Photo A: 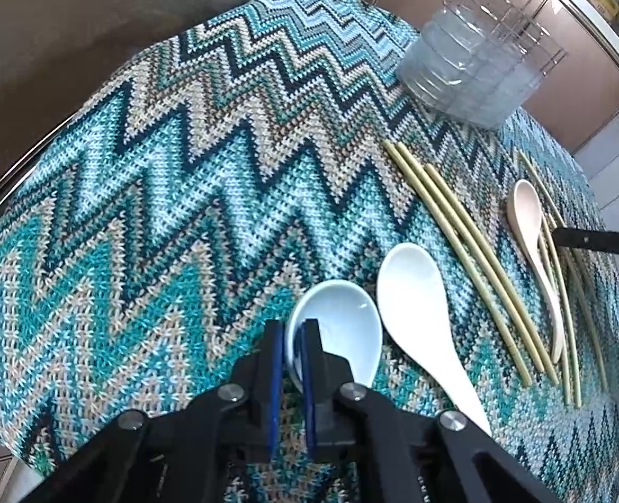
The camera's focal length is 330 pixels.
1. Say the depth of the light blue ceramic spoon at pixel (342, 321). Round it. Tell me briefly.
Maybe 13 cm.
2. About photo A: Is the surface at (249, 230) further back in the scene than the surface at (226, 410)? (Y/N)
Y.
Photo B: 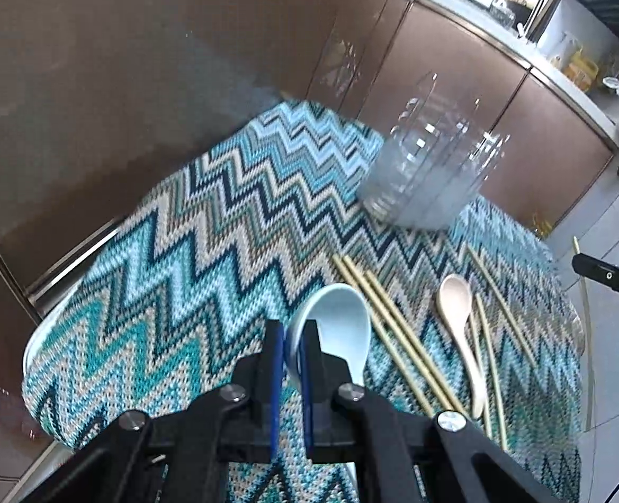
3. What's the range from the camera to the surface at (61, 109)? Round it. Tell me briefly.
Maybe 16 cm.
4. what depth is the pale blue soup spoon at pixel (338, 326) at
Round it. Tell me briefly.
About 13 cm.
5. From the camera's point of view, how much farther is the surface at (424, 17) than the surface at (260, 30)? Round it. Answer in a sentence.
It's 51 cm farther away.
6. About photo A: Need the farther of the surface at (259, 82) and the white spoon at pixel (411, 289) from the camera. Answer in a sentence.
The surface at (259, 82) sits farther back.
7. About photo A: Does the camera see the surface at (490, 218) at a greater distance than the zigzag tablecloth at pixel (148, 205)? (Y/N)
Y.
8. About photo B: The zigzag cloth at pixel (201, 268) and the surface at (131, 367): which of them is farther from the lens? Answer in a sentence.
That's the zigzag cloth at pixel (201, 268).
